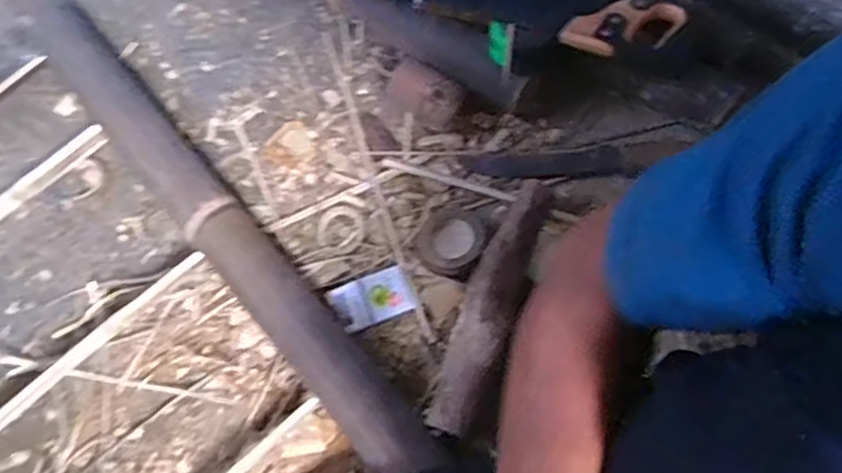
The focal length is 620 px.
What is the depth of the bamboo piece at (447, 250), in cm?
72.9
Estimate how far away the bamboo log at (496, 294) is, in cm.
69.4
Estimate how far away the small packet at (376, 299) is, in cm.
72.1
